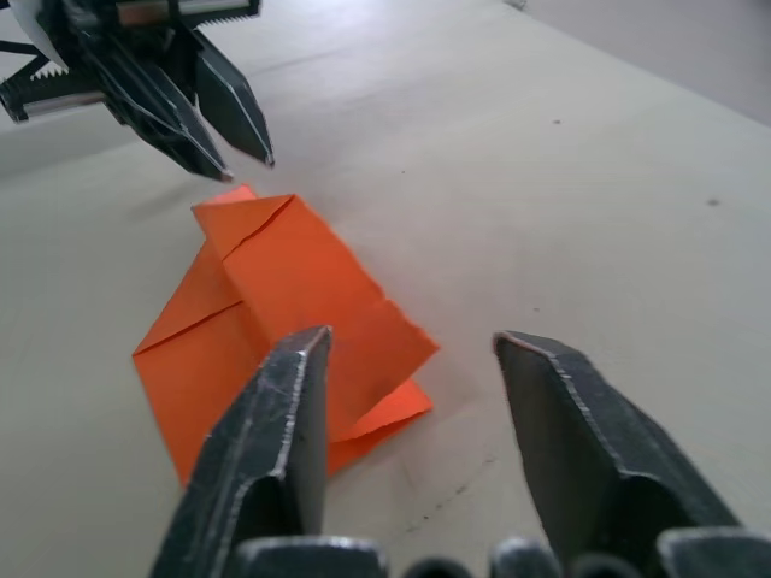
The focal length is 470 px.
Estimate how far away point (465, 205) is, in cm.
21.1
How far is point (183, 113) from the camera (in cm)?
17.2
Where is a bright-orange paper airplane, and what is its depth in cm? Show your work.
Location: (271, 276)
Edges: (155, 415), (365, 272)
Apparent span = √((365 - 155)² + (415 - 272)²) = 254 px
Actual span ≈ 8.4 cm
Depth = focal length · actual span / apparent span = 470 · 8.4 / 254 = 15.5 cm
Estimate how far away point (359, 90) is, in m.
0.292
